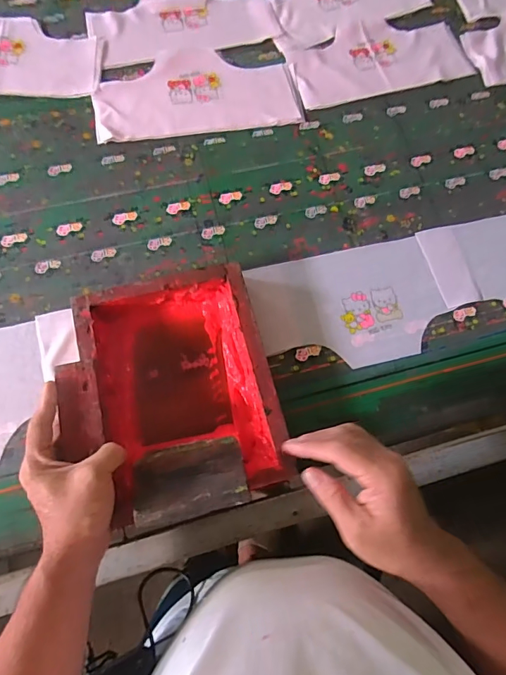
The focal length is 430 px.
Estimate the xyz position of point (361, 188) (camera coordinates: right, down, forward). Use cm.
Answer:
(16.3, -22.4, 64.2)

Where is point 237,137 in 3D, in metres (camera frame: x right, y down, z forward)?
(-0.023, -0.311, 0.661)

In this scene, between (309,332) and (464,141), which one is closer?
(309,332)

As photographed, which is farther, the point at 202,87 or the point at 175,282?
the point at 202,87

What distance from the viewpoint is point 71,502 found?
38.9cm

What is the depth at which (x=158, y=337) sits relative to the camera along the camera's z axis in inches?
21.46

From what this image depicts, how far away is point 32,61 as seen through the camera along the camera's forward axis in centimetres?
68.7

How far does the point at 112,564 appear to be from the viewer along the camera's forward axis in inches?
18.42

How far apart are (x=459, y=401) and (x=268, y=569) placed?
1.074 ft

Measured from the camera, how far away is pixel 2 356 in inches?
20.78

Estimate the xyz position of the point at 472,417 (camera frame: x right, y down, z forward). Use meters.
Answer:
(0.293, 0.107, 0.570)

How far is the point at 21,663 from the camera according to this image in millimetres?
331

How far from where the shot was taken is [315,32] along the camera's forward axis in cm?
73.7

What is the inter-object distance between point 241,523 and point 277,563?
0.076m

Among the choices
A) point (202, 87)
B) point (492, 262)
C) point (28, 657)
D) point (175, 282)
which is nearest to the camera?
point (28, 657)

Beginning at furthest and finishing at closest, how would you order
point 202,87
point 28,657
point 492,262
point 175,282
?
point 202,87 → point 492,262 → point 175,282 → point 28,657

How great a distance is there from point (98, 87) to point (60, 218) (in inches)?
9.48

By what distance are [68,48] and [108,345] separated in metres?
0.530

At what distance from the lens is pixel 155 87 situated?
676mm

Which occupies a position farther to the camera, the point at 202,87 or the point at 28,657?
the point at 202,87

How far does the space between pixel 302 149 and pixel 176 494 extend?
52.9 cm

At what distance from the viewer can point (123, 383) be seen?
1.698 ft

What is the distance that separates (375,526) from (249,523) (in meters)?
0.191
